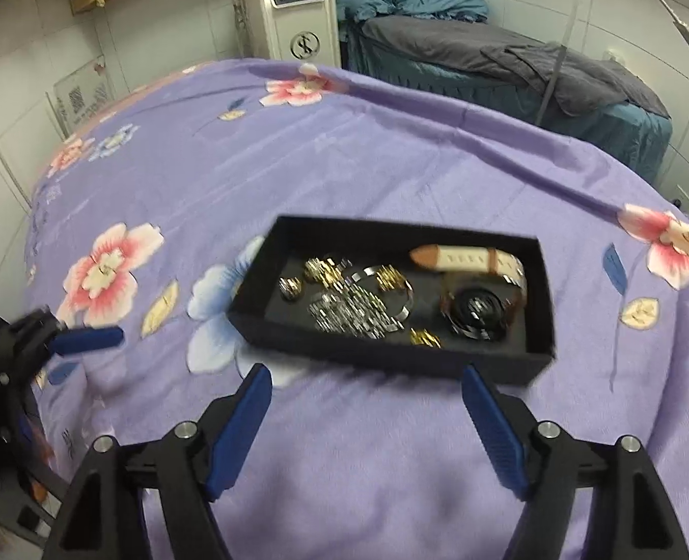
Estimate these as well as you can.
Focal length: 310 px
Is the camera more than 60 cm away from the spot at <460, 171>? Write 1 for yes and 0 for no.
0
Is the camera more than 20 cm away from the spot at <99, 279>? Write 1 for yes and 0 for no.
1
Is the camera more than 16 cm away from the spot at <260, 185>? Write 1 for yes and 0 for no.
1
